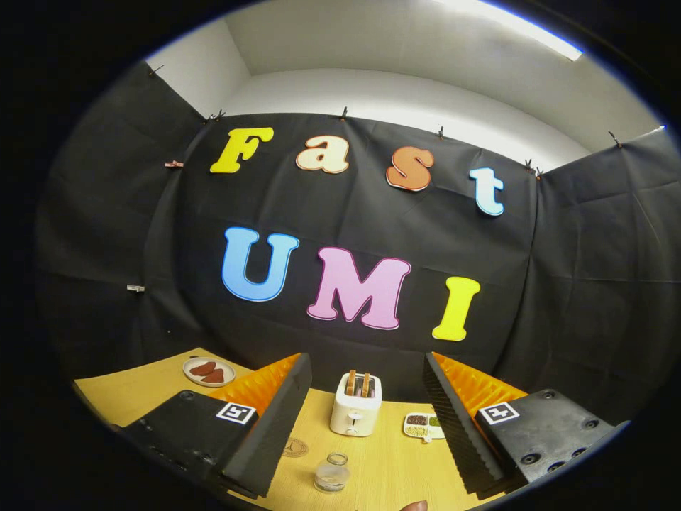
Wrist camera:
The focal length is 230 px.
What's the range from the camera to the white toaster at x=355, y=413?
The camera is 17.8 inches from the white toaster at x=355, y=413.

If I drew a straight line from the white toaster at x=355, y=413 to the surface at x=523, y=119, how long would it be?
My estimate is 86.7 inches.

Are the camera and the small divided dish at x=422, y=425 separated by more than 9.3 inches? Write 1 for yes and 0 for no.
1

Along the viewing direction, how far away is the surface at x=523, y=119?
It's roughly 40.5 inches from the lens.

